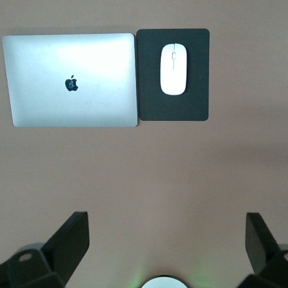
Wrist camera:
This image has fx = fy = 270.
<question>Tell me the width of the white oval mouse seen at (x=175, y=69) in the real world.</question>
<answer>59 mm or so.</answer>
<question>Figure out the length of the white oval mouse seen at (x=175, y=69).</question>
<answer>Estimated 114 mm.</answer>
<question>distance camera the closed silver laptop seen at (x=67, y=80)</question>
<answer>Around 617 mm.</answer>
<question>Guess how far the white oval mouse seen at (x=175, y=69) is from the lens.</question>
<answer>About 604 mm.</answer>
